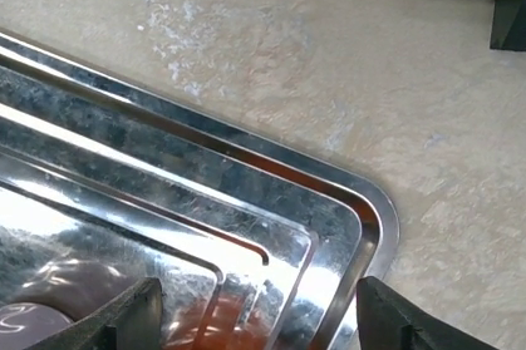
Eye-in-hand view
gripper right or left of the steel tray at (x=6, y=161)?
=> right
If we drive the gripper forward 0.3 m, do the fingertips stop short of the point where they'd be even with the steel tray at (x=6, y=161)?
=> No
